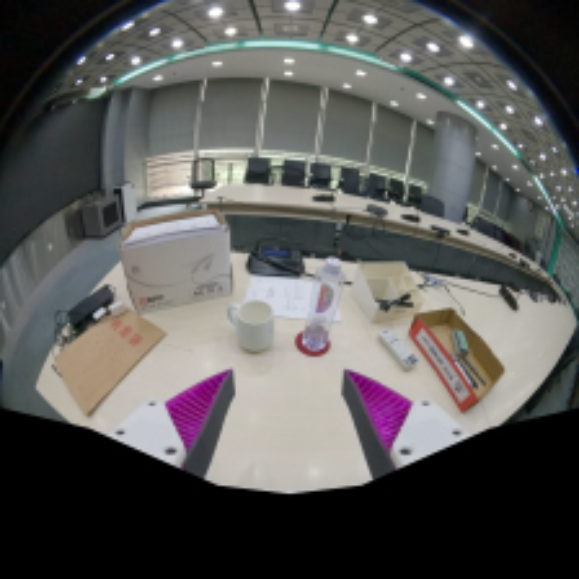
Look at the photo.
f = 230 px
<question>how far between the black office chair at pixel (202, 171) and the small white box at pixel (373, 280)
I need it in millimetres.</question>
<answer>4779</answer>
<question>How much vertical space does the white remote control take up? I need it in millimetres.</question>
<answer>26</answer>
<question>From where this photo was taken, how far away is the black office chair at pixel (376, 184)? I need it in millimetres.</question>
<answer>4785</answer>
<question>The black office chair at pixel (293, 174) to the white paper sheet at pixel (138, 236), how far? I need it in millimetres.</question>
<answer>4489</answer>
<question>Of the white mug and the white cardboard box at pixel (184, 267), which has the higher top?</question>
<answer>white cardboard box</answer>
